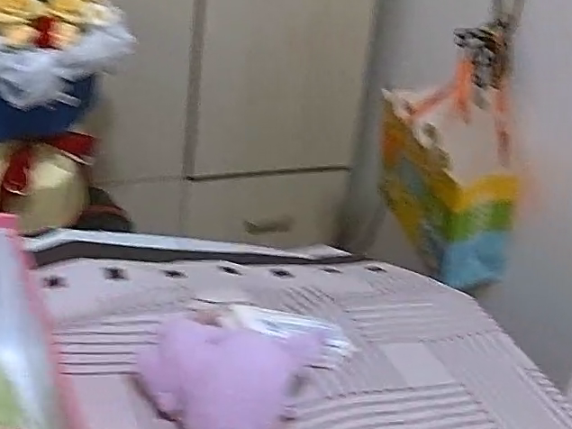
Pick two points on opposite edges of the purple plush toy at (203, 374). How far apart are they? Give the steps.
Real size: about 10.2 cm
Endpoints: (149, 347), (287, 417)
Size in pixels = sqrt((287 - 149)^2 + (417 - 347)^2) = 155 px
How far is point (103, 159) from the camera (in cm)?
110.5
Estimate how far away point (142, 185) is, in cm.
115.9
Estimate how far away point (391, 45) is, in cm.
115.4
